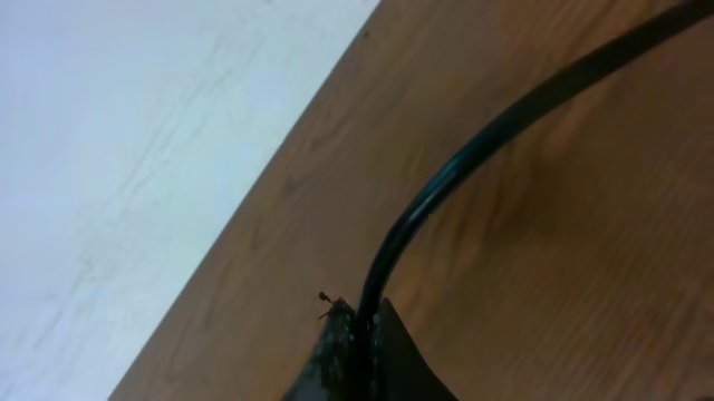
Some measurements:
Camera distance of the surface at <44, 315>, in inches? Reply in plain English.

Measured from the camera, the surface at <44, 315> is 19.3 inches away.

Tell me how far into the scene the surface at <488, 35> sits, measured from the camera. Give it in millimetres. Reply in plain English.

Seen from the camera, the surface at <488, 35> lies at a depth of 378 millimetres.

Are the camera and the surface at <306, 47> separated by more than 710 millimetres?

no

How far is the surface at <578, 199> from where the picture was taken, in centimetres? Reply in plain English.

The estimated depth of the surface at <578, 199> from the camera is 26.7 centimetres.

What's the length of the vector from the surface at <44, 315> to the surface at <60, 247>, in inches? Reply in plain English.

The distance separating the surface at <44, 315> and the surface at <60, 247> is roughly 4.5 inches.

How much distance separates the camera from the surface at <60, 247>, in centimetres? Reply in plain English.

In camera coordinates, the surface at <60, 247> has a depth of 45.9 centimetres.

